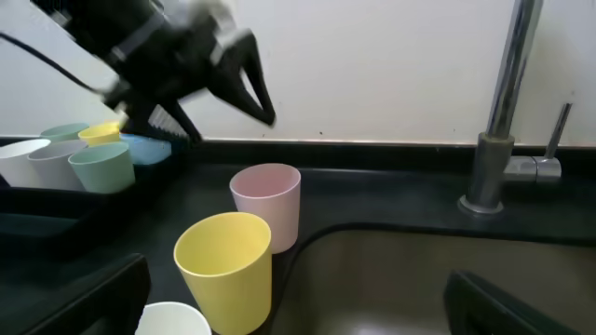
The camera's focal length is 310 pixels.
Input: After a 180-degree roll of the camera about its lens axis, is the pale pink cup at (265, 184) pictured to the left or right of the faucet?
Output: right
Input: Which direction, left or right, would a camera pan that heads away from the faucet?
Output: left
